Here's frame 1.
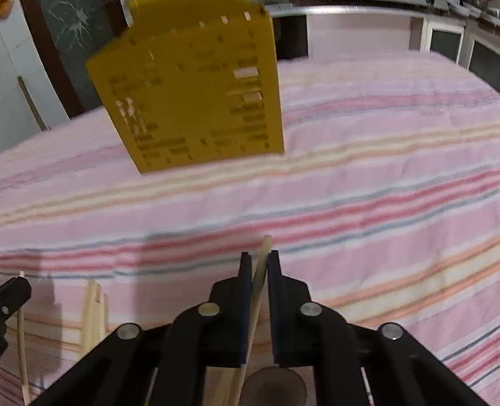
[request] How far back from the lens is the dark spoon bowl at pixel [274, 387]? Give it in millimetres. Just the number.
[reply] 124
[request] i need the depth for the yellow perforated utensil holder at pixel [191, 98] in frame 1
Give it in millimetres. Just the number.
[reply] 199
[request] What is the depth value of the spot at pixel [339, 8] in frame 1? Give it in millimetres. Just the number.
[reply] 734
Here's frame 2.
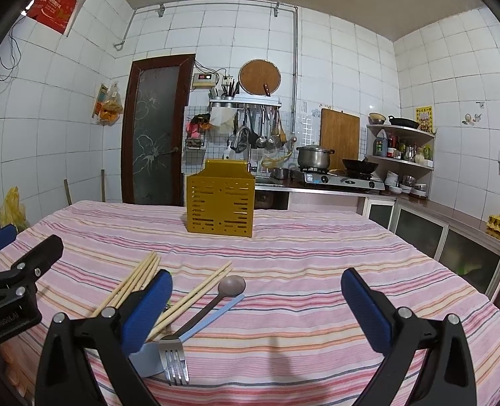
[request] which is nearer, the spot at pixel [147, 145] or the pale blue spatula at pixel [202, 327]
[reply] pale blue spatula at pixel [202, 327]
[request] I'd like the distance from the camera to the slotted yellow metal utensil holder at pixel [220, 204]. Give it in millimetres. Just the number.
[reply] 446
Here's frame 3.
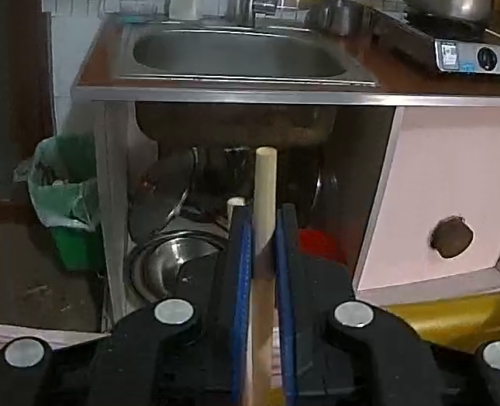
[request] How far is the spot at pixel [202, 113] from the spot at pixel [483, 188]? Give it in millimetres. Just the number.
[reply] 772
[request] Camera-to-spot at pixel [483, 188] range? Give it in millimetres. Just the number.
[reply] 1176
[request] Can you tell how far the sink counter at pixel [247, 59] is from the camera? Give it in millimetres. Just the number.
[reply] 993
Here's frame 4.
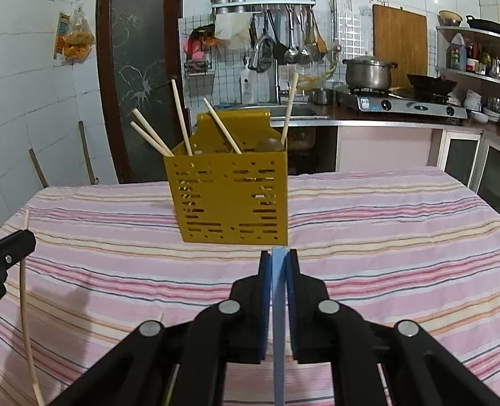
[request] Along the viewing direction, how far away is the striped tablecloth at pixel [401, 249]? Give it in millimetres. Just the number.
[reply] 294
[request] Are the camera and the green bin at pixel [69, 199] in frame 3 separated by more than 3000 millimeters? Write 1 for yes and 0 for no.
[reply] 0
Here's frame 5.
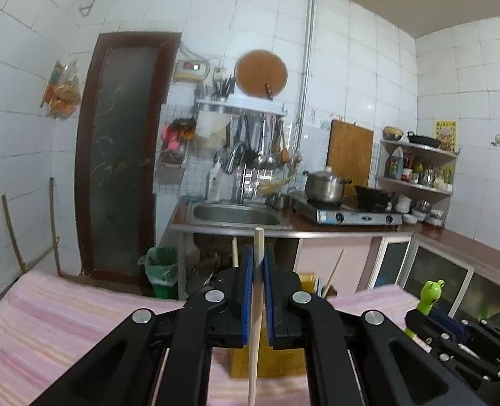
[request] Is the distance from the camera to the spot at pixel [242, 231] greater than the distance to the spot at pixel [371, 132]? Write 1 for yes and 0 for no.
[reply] 0
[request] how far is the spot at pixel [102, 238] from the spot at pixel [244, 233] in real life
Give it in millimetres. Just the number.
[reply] 1181
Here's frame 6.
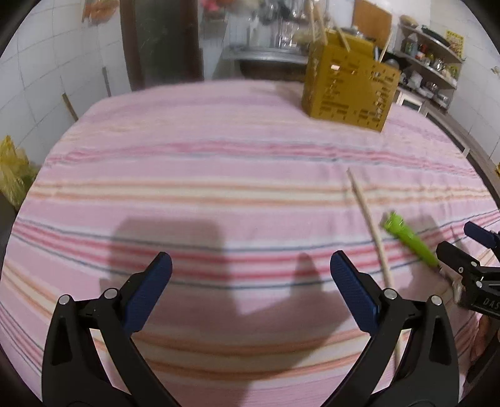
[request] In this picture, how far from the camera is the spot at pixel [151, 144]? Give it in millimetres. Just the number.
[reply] 217
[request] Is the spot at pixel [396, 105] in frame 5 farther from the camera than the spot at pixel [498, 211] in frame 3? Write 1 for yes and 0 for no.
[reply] 1
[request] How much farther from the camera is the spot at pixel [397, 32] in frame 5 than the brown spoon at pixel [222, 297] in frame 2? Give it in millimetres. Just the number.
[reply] 1326
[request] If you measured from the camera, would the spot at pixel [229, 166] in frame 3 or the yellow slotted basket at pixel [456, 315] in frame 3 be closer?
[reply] yellow slotted basket at pixel [456, 315] in frame 3
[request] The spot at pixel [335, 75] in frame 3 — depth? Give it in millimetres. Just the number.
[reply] 943
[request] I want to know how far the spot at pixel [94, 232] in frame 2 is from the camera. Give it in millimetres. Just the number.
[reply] 379
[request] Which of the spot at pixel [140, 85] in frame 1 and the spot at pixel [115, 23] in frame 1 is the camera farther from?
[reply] spot at pixel [115, 23] in frame 1
